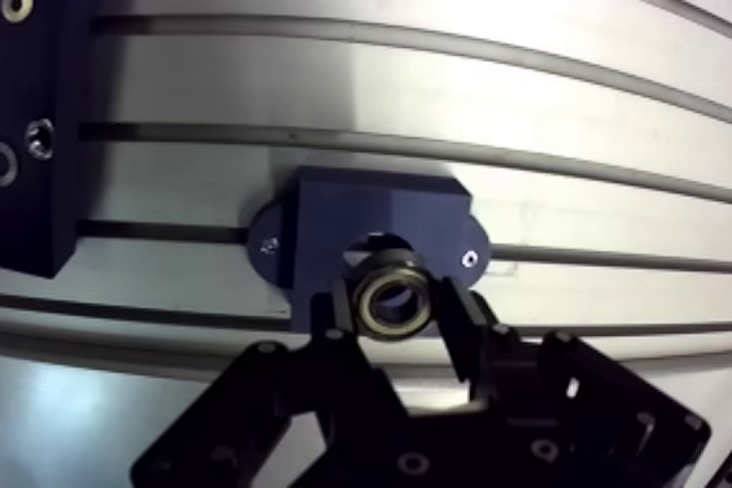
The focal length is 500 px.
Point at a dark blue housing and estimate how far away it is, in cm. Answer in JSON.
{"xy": [327, 234], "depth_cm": 21.3}
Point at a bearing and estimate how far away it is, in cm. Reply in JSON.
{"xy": [393, 299], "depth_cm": 18.0}
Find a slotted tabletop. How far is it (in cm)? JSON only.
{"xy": [618, 195], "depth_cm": 23.3}
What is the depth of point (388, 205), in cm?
20.8
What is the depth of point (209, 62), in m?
0.204
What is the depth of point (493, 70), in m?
0.206
